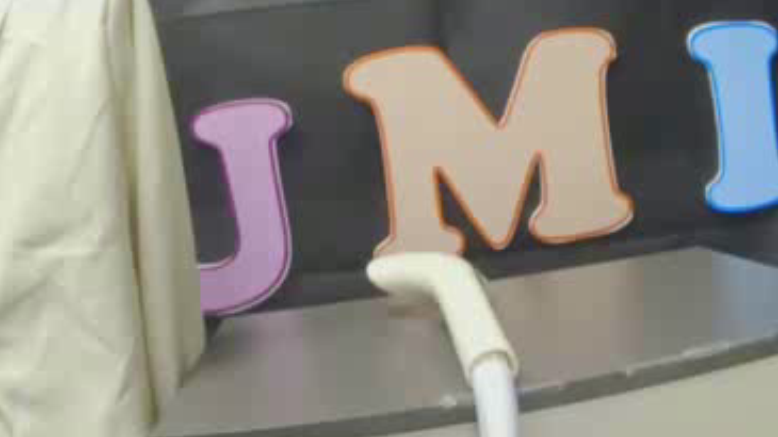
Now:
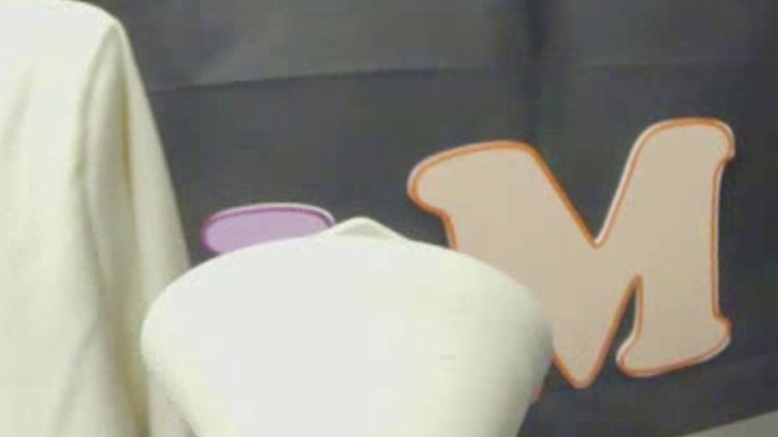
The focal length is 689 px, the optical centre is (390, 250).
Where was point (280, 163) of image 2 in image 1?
[248, 70]
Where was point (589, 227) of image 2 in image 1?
[492, 112]
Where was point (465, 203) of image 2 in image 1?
[387, 92]
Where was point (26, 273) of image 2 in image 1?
[69, 77]
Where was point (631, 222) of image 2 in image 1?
[528, 109]
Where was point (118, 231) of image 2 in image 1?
[124, 59]
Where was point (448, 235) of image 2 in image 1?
[376, 117]
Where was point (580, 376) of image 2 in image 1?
[497, 238]
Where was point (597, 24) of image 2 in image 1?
out of view
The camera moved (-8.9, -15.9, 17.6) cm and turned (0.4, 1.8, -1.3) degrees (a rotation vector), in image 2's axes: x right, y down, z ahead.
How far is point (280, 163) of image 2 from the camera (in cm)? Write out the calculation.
In image 1: (248, 70)
Lens distortion: too large to triangulate
Depth ≈ 62.9 cm
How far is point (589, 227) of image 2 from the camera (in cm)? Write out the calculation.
In image 1: (492, 112)
Lens distortion: too large to triangulate
Depth ≈ 66.0 cm
